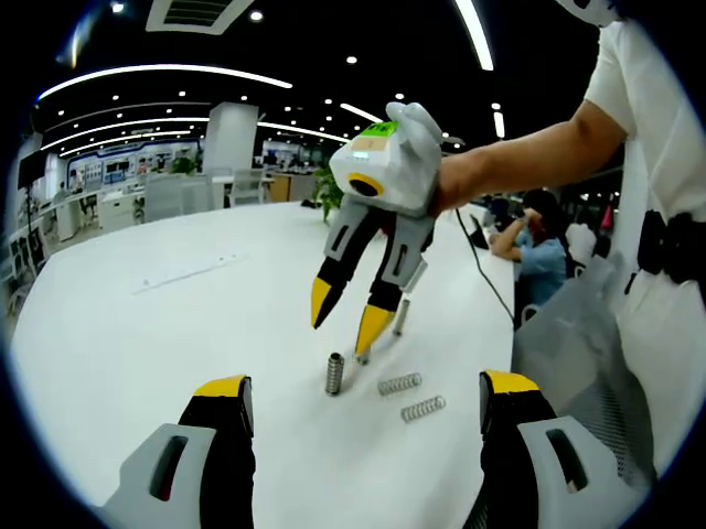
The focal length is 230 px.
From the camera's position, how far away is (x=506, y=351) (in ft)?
1.08

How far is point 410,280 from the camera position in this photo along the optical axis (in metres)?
0.19

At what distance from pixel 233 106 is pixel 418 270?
618.7 centimetres

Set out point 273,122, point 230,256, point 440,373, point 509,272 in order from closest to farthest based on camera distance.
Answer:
point 440,373, point 230,256, point 509,272, point 273,122

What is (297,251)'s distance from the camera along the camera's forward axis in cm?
59.5

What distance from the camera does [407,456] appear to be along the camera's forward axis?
0.17 m

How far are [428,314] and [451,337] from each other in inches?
2.72

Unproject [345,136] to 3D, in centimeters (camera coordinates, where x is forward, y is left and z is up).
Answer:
(585.3, 44.4, 375.9)

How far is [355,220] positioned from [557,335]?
0.36 metres

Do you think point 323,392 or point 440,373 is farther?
point 440,373

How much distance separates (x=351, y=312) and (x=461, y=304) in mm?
245

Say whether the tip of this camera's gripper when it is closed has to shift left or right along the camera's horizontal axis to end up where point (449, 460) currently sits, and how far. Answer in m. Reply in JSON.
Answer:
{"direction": "right", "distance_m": 0.083}

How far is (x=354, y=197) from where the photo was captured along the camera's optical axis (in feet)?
0.68

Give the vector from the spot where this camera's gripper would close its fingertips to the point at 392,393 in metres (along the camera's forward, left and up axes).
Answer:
(0.125, -0.032, -0.086)

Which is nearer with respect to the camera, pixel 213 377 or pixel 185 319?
pixel 213 377

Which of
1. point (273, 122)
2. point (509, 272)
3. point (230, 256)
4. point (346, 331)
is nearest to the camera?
point (346, 331)

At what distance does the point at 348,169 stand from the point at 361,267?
42.1 cm

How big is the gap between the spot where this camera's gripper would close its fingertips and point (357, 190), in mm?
128

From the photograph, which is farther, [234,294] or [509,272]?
[509,272]

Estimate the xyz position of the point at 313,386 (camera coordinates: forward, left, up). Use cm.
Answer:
(23.7, 5.4, -13.3)

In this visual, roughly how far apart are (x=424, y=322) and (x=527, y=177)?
282 mm

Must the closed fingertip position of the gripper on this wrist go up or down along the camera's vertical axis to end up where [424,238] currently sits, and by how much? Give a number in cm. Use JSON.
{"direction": "up", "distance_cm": 8.3}

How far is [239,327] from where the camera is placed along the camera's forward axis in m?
0.30

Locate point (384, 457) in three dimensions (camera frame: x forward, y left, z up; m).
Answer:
(0.164, -0.021, -0.177)

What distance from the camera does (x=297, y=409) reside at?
204 millimetres

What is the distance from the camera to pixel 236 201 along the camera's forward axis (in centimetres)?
262.9

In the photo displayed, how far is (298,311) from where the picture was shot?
36.3 centimetres
